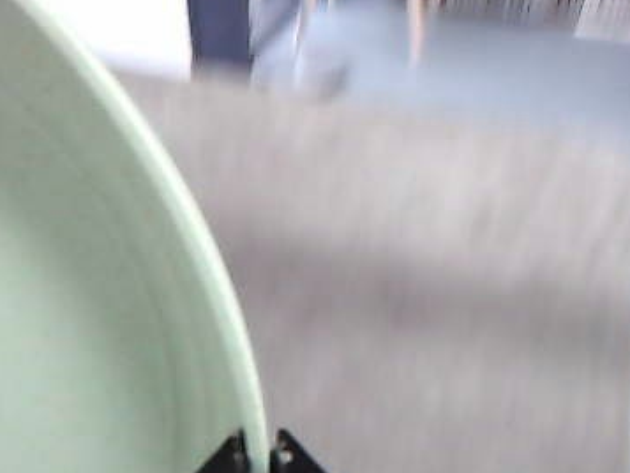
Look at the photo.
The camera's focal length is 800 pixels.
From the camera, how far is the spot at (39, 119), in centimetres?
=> Around 13 centimetres.
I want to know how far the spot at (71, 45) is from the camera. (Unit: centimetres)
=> Around 11 centimetres.
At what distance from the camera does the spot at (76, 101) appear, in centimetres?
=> Around 12 centimetres.
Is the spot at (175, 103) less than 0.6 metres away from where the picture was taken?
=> No.
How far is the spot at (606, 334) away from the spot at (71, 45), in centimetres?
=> Around 52 centimetres.
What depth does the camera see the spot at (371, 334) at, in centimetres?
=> Around 55 centimetres.
